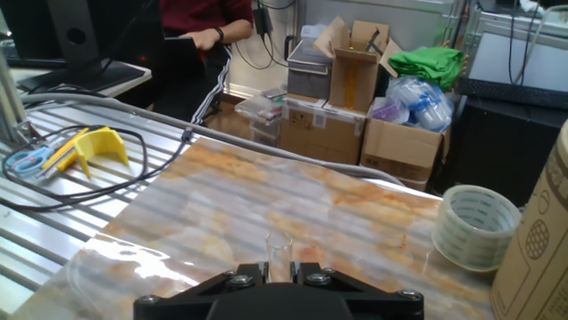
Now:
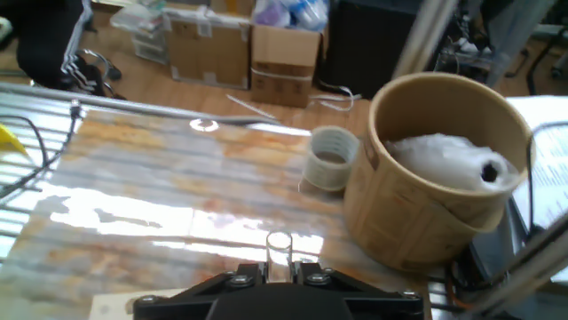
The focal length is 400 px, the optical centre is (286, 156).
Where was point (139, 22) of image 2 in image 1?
[260, 110]
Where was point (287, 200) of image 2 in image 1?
[409, 270]
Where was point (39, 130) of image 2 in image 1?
[147, 146]
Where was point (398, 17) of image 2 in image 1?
[536, 129]
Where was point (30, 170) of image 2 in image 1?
[126, 179]
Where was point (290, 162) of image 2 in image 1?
[416, 226]
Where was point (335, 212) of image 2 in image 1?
[480, 299]
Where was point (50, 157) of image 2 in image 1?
[149, 171]
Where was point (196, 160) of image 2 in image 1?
[300, 202]
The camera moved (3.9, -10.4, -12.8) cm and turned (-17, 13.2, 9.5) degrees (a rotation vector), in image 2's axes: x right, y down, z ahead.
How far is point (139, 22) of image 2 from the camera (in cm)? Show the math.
Match in image 1: (260, 110)
Lens distortion: small
Corrected for the turn = (260, 110) rotated by (17, -13.2, -9.5) degrees = (138, -10)
Shift in y = -10 - 22 = -32 px
Pixels from centre = -10 - 156 = -166 px
Depth = (focal length * move down - pixels from centre * move ahead) / shift = (400 * (-10.4) - (-166) * (-12.8)) / (-32) = (-4160 - 2124.8) / (-32) = -6284.8 / (-32) = 196.4 cm
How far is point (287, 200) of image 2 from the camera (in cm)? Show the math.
Match in image 1: (409, 270)
Lens distortion: small
Corrected for the turn = (409, 270) rotated by (17, -13.2, -9.5) degrees = (317, 133)
Shift in y = 133 - 200 = -67 px
Pixels from centre = 133 - 156 = -23 px
Depth = (focal length * move down - pixels from centre * move ahead) / shift = (400 * (-10.4) - (-23) * (-12.8)) / (-67) = (-4160 - 294.4) / (-67) = -4454.4 / (-67) = 66.5 cm
